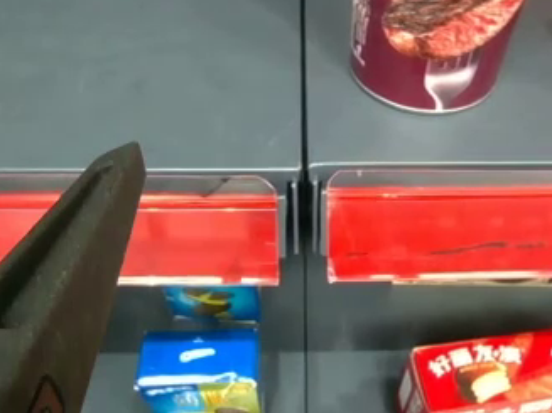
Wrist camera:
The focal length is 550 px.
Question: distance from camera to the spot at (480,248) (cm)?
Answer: 21.4

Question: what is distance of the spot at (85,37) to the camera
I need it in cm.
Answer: 27.0

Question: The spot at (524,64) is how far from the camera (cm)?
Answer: 24.4

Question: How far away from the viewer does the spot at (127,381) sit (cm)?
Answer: 58.8

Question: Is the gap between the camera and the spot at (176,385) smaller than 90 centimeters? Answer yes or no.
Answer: yes

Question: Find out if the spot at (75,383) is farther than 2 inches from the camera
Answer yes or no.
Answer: yes

